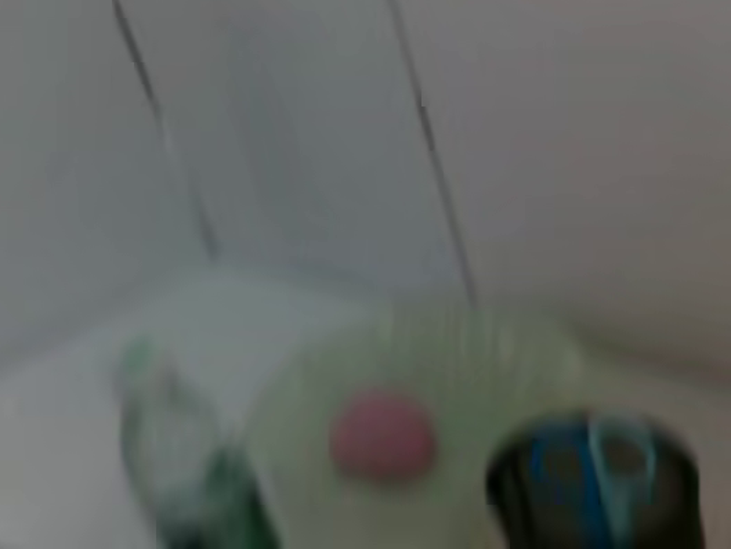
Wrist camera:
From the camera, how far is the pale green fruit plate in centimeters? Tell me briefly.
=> Roughly 57.4 cm.
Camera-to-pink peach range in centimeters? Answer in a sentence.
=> Its depth is about 50.3 cm.
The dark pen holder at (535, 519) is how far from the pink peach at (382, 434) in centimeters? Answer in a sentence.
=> It's about 17.6 cm.
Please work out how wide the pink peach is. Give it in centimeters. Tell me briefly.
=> 6.4 cm wide.
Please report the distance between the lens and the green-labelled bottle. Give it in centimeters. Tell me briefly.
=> 39.8 cm or so.
